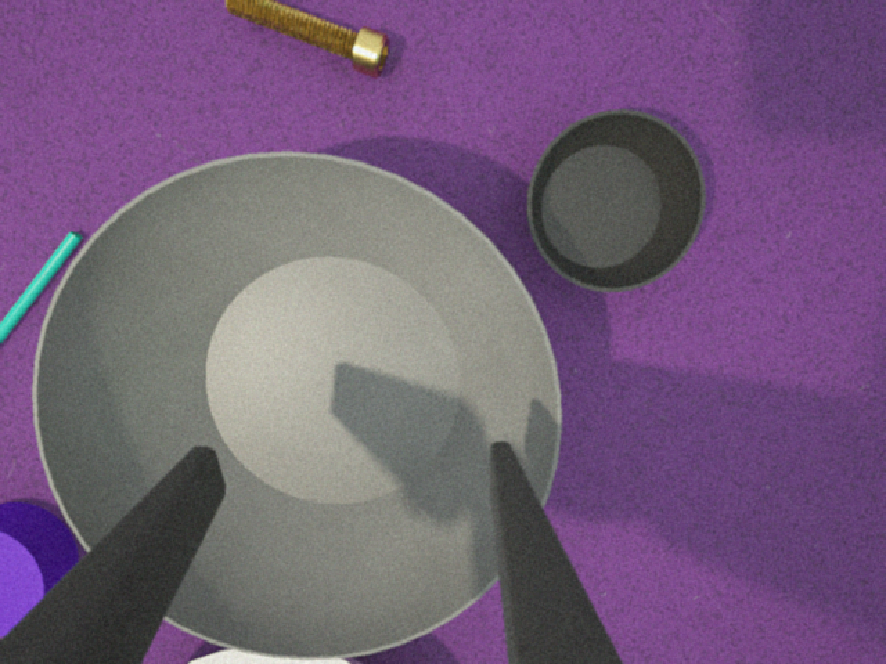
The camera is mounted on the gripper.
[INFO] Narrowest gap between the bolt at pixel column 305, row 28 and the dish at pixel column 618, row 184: 5.5 centimetres
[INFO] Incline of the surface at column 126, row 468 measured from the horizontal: 61 deg
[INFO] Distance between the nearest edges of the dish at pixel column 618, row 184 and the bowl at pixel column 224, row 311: 1.9 centimetres
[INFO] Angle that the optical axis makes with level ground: 81 deg
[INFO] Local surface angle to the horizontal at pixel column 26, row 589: 0 deg
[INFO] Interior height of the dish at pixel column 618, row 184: 1.4 centimetres
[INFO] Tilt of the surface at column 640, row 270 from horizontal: 67 deg
